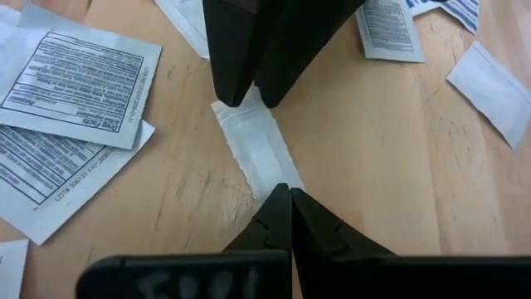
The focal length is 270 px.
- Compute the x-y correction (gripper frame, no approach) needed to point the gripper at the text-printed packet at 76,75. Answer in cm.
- left by 8.1 centimeters, up by 4.8 centimeters
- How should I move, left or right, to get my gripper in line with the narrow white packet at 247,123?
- left
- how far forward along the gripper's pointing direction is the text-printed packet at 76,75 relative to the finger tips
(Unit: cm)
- 0.6 centimeters
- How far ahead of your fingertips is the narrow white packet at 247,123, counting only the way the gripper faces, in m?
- 0.017 meters
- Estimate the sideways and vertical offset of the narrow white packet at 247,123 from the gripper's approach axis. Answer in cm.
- left by 1.9 centimeters, up by 2.7 centimeters
